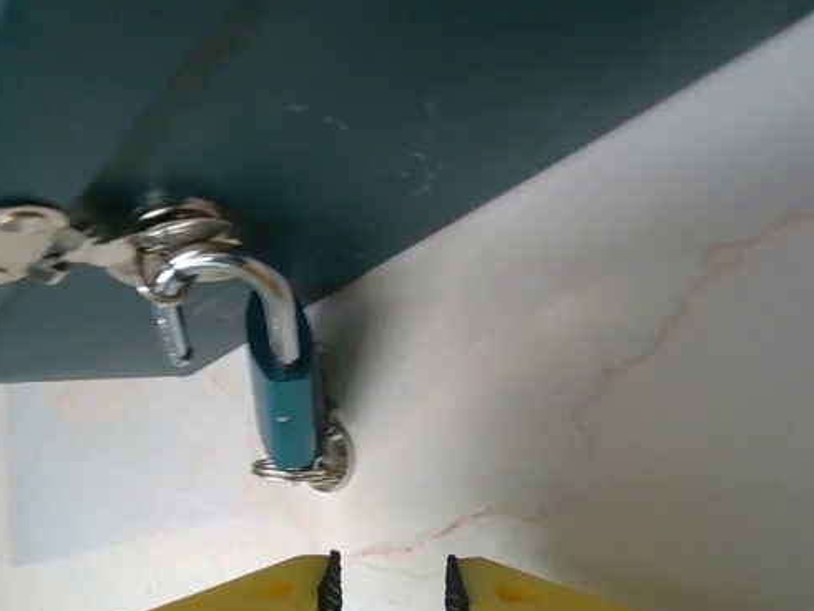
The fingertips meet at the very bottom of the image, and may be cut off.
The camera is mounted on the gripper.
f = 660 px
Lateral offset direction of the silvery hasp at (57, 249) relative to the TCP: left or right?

Left.

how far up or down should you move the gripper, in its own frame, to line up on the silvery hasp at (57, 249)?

Up by 4.9cm.

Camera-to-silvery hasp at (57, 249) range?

7.8cm.

